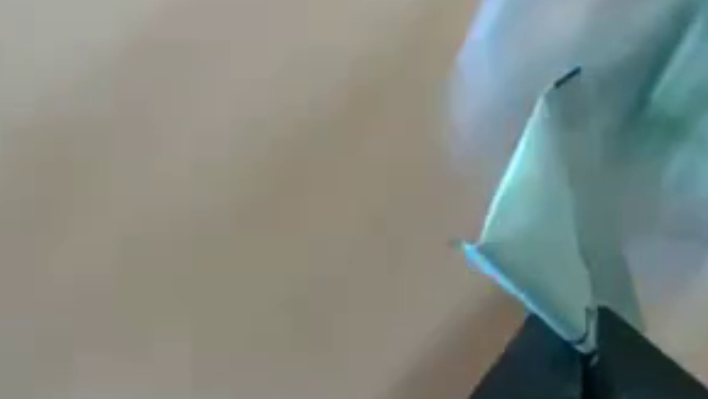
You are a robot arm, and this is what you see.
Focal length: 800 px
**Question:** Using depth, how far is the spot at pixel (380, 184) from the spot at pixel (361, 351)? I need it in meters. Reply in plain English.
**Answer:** The direct distance between the spot at pixel (380, 184) and the spot at pixel (361, 351) works out to 0.051m.

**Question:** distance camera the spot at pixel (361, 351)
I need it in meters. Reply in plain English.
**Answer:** Looking through the camera, the spot at pixel (361, 351) is about 0.242m away.

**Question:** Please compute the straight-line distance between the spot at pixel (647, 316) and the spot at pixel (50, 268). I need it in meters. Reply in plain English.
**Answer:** Between the spot at pixel (647, 316) and the spot at pixel (50, 268), the distance is 0.180m.

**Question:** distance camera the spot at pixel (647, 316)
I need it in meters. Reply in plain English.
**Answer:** By my estimate, the spot at pixel (647, 316) is 0.232m from the camera.

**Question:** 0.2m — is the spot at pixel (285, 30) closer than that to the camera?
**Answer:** no

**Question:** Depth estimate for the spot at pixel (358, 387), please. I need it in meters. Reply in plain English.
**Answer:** The z-distance from the camera to the spot at pixel (358, 387) is 0.240m.

